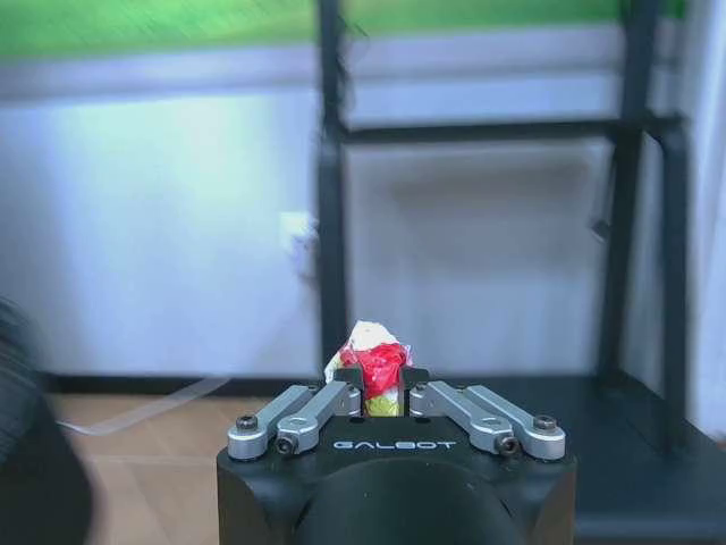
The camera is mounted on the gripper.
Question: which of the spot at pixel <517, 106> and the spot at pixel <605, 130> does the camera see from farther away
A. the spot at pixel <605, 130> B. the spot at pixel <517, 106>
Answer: B.

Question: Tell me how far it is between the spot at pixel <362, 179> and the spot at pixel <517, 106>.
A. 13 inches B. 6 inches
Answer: A.

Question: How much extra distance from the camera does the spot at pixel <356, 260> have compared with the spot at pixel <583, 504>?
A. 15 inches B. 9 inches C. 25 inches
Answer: A.

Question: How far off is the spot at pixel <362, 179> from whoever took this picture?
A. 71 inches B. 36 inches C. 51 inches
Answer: B.

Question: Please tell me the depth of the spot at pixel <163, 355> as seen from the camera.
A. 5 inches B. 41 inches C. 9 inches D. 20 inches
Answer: B.

